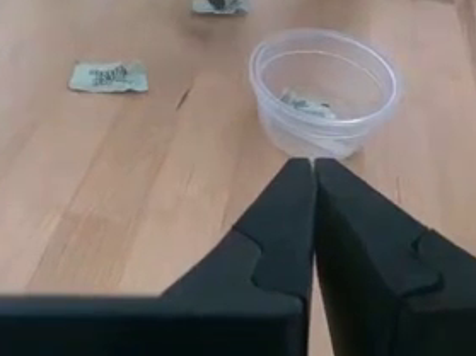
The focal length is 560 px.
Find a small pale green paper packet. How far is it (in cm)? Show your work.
Pixel: (111, 77)
Edge pixels: (70, 79), (145, 76)
Size in pixels = sqrt((145 - 70)**2 + (79 - 76)**2) = 75 px
Real size ~ 5.7 cm
Distance from the camera = focal length * real size / size in pixels = 560 * 5.7 / 75 = 42.6 cm
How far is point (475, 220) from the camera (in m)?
0.369
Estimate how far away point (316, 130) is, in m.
0.358
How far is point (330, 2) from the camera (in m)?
0.566
